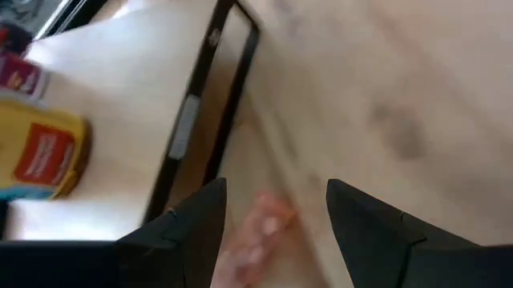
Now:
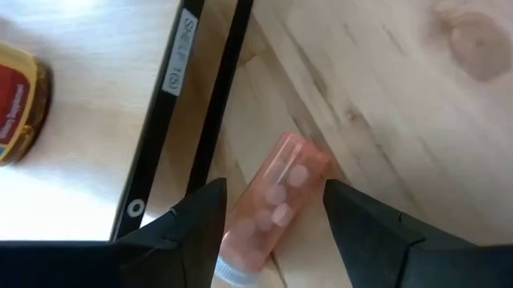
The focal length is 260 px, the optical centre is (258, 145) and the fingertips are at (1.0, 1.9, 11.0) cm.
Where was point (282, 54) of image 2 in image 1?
[266, 123]
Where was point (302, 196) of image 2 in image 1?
[275, 240]
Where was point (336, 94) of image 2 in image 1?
[302, 162]
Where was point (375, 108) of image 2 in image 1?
[329, 174]
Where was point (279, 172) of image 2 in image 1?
[257, 222]
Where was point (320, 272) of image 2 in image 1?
out of view
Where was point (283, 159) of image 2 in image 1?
[261, 210]
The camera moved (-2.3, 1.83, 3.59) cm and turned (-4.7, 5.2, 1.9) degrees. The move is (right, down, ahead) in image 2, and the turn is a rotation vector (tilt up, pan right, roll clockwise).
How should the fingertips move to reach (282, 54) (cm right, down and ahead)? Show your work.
Same point in image 1: (266, 123)
Lens distortion: small
With the camera's turn undone = (266, 123) rotated by (4.7, -5.2, -1.9) degrees = (241, 101)
Disparity in y = 101 − 54 = 47 px
Pixels from centre = 101 − 145 = -44 px
Depth = (focal length × move down − pixels from centre × move ahead) / disparity = (260 × 1.83 − (-44) × 3.59) / 47 = (475.8 − (-157.96)) / 47 = 633.76 / 47 = 13.5 cm
Right of the camera = (x − centre x) × depth / focal length = (282 − 258) × 13.5 / 260 = 1.2 cm
Down from the camera = (y − centre y) × depth / focal length = (54 − 145) × 13.5 / 260 = -4.7 cm
Offset = (right, down, depth) − fingertips = (1.2, -4.7, 13.5) − (1.0, 1.9, 11.0) = (0.2, -6.6, 2.5) cm
Is that point where the fingertips would close? no
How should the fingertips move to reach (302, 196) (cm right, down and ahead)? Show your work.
Same point in image 1: (275, 240)
Lens distortion: small
With the camera's turn undone = (275, 240) rotated by (4.7, -5.2, -1.9) degrees = (254, 216)
Disparity in x = 254 − 302 = -48 px
Pixels from centre = 254 − 258 = -4 px
Depth = (focal length × move right − pixels from centre × move ahead) / disparity = (260 × (-2.3) − (-4) × 3.59) / (-48) = (-598 − (-14.36)) / (-48) = -583.64 / (-48) = 12.2 cm
Right of the camera = (x − centre x) × depth / focal length = (302 − 258) × 12.2 / 260 = 2.1 cm
Down from the camera = (y − centre y) × depth / focal length = (196 − 145) × 12.2 / 260 = 2.4 cm
Offset = (right, down, depth) − fingertips = (2.1, 2.4, 12.2) − (1.0, 1.9, 11.0) = (1.1, 0.5, 1.2) cm
Is that point where the fingertips would close? maybe
